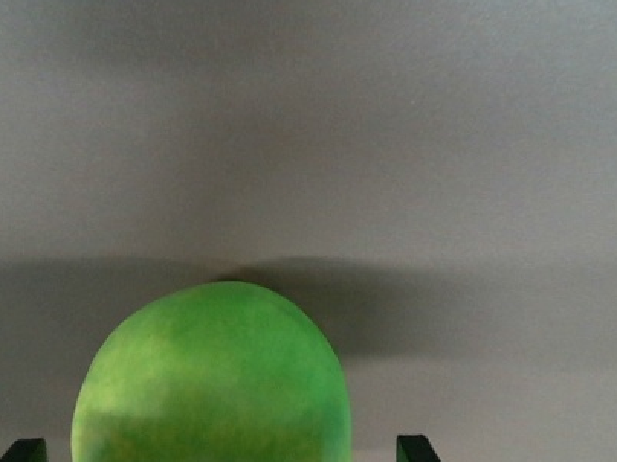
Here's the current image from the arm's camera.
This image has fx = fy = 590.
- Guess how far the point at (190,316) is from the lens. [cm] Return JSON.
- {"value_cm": 16.5}
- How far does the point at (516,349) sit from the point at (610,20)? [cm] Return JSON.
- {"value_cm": 10.6}
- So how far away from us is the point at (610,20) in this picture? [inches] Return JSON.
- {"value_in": 6.3}
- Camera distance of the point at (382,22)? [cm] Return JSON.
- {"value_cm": 16.1}
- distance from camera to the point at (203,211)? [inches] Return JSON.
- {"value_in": 7.4}
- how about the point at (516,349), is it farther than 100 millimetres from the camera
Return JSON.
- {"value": true}
